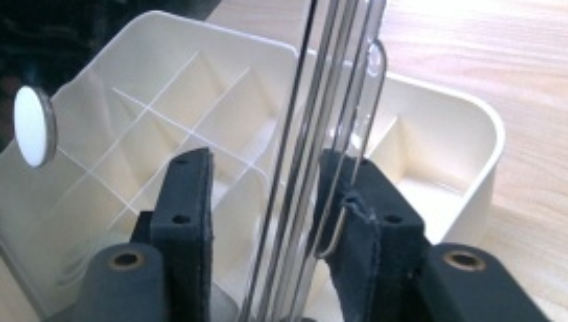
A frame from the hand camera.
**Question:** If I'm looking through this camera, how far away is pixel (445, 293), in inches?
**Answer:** Somewhere near 2.5 in.

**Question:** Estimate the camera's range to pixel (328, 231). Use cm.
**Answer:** It's 9.0 cm away.

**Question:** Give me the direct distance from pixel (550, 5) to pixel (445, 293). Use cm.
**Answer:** Best guess: 32.1 cm.

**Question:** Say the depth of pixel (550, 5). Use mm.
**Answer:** I'd estimate 320 mm.

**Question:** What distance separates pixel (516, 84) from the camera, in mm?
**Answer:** Looks like 295 mm.

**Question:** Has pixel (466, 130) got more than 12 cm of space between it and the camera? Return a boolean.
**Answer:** True

